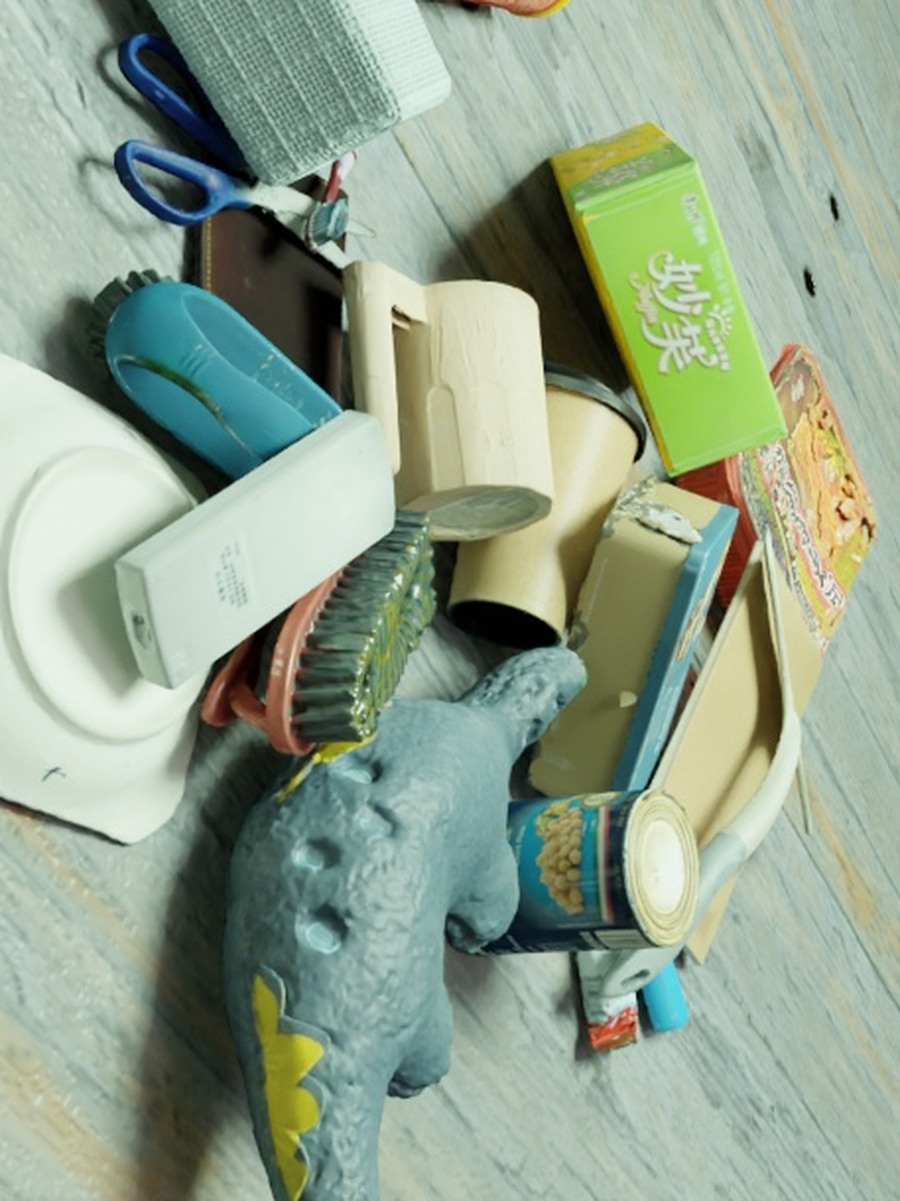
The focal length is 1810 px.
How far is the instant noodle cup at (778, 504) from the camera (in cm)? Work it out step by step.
Edges: (683, 474), (828, 641)
Physical span across the line of sight ≈ 14.7 cm
Span in pixels = √((828 - 683)² + (641 - 474)²) = 221 px
Depth = focal length · physical span / span in pixels = 1810 · 14.7 / 221 = 120.4 cm
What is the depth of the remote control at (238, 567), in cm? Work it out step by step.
Edges: (126, 635), (391, 460)
Physical span across the line of sight ≈ 12.4 cm
Span in pixels = √((391 - 126)² + (635 - 460)²) = 318 px
Depth = focal length · physical span / span in pixels = 1810 · 12.4 / 318 = 70.6 cm
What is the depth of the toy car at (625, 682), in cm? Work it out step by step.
Edges: (683, 571), (638, 769)
Physical span across the line of sight ≈ 11.6 cm
Span in pixels = √((683 - 638)² + (769 - 571)²) = 203 px
Depth = focal length · physical span / span in pixels = 1810 · 11.6 / 203 = 103.4 cm
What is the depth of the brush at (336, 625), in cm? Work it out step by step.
Edges: (205, 722), (430, 534)
Physical span across the line of sight ≈ 12.3 cm
Span in pixels = √((430 - 205)² + (722 - 534)²) = 293 px
Depth = focal length · physical span / span in pixels = 1810 · 12.3 / 293 = 76.0 cm
